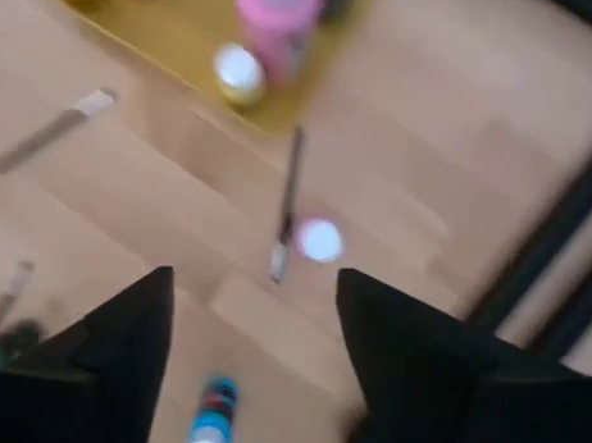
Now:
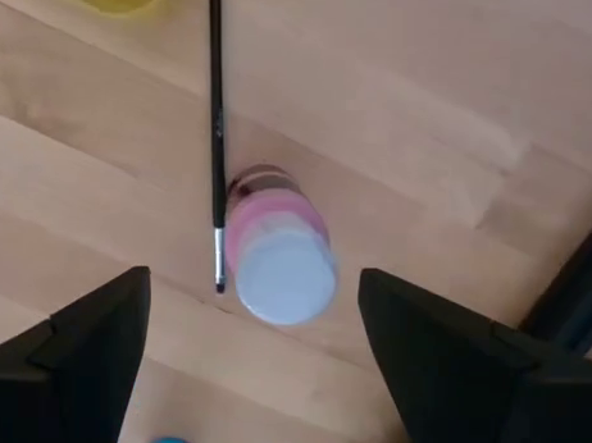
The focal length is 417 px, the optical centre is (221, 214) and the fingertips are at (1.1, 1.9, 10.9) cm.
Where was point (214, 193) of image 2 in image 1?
[281, 225]
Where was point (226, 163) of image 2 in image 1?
[291, 211]
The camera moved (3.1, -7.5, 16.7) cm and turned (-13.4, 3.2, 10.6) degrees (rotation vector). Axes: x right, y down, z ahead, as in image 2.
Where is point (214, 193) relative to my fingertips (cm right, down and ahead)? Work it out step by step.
Same point in image 1: (281, 225)
Lens distortion: small
Corrected for the turn = (281, 225) rotated by (13.4, -3.2, -10.6) degrees = (250, 118)
Parallax in y = 118 − 193 = -75 px
Pixels from centre = 118 − 214 = -96 px
Depth = (focal length × move down − pixels from centre × move ahead) ÷ parallax = (417 × (-7.5) − (-96) × 16.7) ÷ (-75) = (-3127.5 − (-1603.2)) ÷ (-75) = -1524.3 ÷ (-75) = 20.3 cm
Right of the camera = (x − centre x) × depth ÷ focal length = (214 − 221) × 20.3 ÷ 417 = -0.3 cm
Down from the camera = (y − centre y) × depth ÷ focal length = (193 − 214) × 20.3 ÷ 417 = -1.0 cm
From the fingertips = (right, down, depth) − fingertips = (-0.3, -1.0, 20.3) − (1.1, 1.9, 10.9) = (-1.4, -2.9, 9.4) cm
If I closed now, would that point be between the fingertips? no
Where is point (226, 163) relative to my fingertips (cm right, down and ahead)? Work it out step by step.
Same point in image 1: (291, 211)
Lens distortion: small
Corrected for the turn = (291, 211) rotated by (13.4, -3.2, -10.6) degrees = (258, 101)
Parallax in y = 101 − 163 = -62 px
Pixels from centre = 101 − 214 = -113 px
Depth = (focal length × move down − pixels from centre × move ahead) ÷ parallax = (417 × (-7.5) − (-113) × 16.7) ÷ (-62) = (-3127.5 − (-1887.1)) ÷ (-62) = -1240.4 ÷ (-62) = 20.0 cm
Right of the camera = (x − centre x) × depth ÷ focal length = (226 − 221) × 20.0 ÷ 417 = 0.2 cm
Down from the camera = (y − centre y) × depth ÷ focal length = (163 − 214) × 20.0 ÷ 417 = -2.4 cm
From the fingertips = (right, down, depth) − fingertips = (0.2, -2.4, 20.0) − (1.1, 1.9, 10.9) = (-0.9, -4.3, 9.1) cm
If I closed now, would that point be between the fingertips? no
